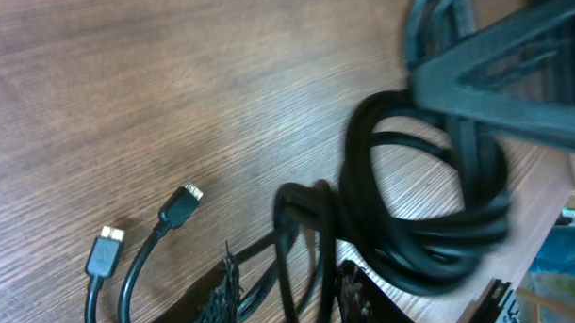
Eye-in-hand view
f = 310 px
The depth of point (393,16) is 0.340 m.
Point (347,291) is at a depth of 0.081 m.
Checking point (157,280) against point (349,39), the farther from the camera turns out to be point (349,39).
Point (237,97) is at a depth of 0.239 m.
